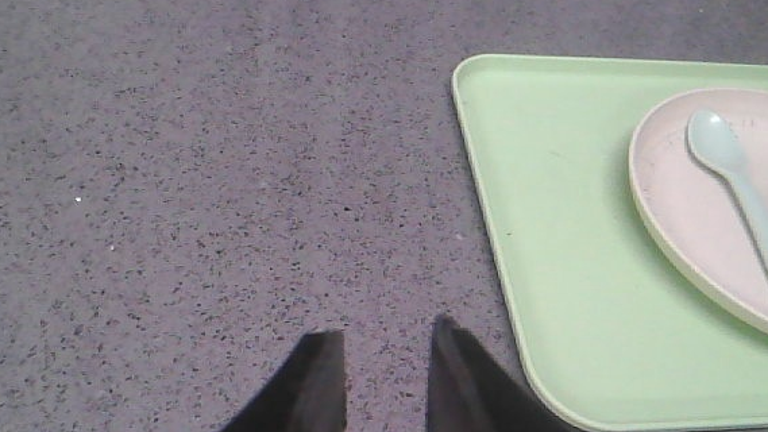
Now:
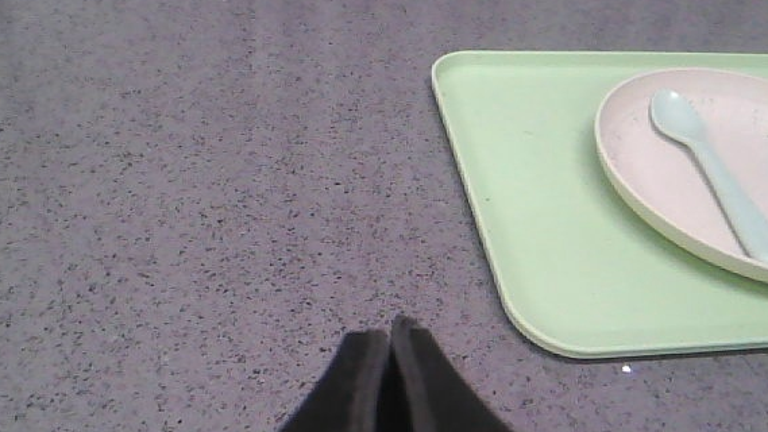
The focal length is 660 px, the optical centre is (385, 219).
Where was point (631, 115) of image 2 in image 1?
[666, 138]
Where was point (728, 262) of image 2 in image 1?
[764, 325]
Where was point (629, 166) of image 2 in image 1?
[662, 199]
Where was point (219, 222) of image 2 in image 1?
[218, 252]
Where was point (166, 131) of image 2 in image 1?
[163, 139]
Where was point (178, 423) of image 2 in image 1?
out of view
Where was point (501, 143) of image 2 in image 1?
[525, 166]
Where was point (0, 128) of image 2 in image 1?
out of view
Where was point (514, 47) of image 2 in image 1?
[542, 48]
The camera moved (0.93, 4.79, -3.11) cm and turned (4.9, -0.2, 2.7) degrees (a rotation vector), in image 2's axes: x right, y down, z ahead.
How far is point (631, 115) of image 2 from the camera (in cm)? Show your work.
Match in image 1: (666, 138)
Lens distortion: small
Without the rotation = (666, 138) rotated by (-4.9, 0.2, -2.7) degrees = (664, 182)
Shift in y = 182 − 115 = 67 px
Pixels from centre = 182 − 219 = -37 px
Depth = (focal length × move down − pixels from centre × move ahead) / shift = (660 × 4.79 − (-37) × (-3.11)) / 67 = (3161.4 − 115.07) / 67 = 3046.33 / 67 = 45.5 cm
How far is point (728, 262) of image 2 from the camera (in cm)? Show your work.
Match in image 1: (764, 325)
Lens distortion: small
Without the rotation = (764, 325) rotated by (-4.9, 0.2, -2.7) degrees = (779, 366)
Shift in y = 366 − 262 = 104 px
Pixels from centre = 366 − 219 = 147 px
Depth = (focal length × move down − pixels from centre × move ahead) / shift = (660 × 4.79 − 147 × (-3.11)) / 104 = (3161.4 − (-457.17)) / 104 = 3618.57 / 104 = 34.8 cm
